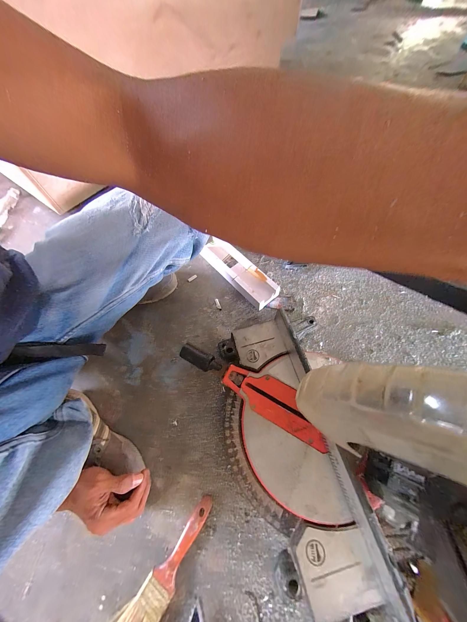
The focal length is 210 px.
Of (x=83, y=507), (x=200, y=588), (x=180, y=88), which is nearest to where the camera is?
(x=180, y=88)

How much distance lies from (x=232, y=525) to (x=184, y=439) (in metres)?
0.169

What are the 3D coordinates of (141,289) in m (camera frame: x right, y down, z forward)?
(-0.148, -0.035, 0.332)

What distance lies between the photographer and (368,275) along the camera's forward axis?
58.1cm

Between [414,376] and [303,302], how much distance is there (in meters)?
0.478

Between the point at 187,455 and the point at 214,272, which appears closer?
the point at 187,455

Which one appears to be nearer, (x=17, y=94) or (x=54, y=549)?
(x=17, y=94)

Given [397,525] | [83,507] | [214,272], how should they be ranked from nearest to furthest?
[397,525]
[83,507]
[214,272]

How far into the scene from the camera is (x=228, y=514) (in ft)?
1.256

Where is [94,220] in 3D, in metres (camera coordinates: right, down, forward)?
(-0.183, -0.119, 0.272)

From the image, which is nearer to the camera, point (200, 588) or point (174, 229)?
point (174, 229)

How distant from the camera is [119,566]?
358 mm

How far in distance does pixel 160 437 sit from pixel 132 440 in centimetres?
6.1

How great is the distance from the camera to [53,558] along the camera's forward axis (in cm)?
36.4

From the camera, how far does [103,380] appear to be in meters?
0.501

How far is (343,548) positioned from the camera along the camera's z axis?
0.999 feet

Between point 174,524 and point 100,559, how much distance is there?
13.5 centimetres

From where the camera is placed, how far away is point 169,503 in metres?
0.393

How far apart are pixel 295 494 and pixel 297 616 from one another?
187 millimetres

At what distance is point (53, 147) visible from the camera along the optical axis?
115 mm

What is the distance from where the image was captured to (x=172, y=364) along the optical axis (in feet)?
1.676

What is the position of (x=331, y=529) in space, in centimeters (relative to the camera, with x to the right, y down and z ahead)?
(14.9, 33.1, 31.3)

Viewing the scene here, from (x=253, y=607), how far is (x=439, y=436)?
0.488 meters
